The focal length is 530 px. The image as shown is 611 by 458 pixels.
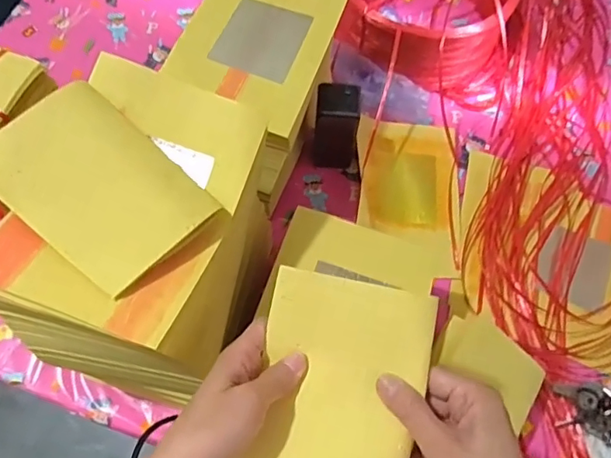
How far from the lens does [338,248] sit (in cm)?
57.6

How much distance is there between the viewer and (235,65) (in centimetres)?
58.3

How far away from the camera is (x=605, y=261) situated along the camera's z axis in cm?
69.9

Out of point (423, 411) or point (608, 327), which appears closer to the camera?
point (423, 411)

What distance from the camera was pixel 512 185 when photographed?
0.73 metres

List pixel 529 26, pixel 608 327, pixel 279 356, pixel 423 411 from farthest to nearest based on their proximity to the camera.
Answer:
pixel 529 26 > pixel 608 327 > pixel 279 356 > pixel 423 411

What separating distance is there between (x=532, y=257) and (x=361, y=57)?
36.8 centimetres

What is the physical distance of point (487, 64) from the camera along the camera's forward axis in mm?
817

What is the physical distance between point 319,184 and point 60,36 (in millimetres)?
463

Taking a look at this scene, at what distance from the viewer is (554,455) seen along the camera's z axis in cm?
60.0

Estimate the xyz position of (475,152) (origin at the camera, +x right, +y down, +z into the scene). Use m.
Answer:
(0.245, -0.110, 0.758)

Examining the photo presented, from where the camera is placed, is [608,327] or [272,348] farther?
[608,327]

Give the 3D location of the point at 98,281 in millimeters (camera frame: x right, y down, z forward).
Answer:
(-151, 38, 382)

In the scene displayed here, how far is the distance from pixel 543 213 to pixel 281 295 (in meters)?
0.48

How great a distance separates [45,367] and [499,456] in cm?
52.1

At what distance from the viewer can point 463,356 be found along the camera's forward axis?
54.9 centimetres

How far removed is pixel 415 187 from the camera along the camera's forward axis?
73.6 cm

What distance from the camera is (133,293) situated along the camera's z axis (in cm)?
38.3

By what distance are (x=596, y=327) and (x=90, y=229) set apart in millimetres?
605

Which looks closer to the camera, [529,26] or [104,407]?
[104,407]

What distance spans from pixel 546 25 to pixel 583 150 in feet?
0.69

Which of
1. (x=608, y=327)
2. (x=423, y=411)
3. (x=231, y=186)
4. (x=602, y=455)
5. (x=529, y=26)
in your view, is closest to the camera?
(x=423, y=411)

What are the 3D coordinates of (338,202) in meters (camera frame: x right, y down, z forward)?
(0.046, -0.038, 0.752)
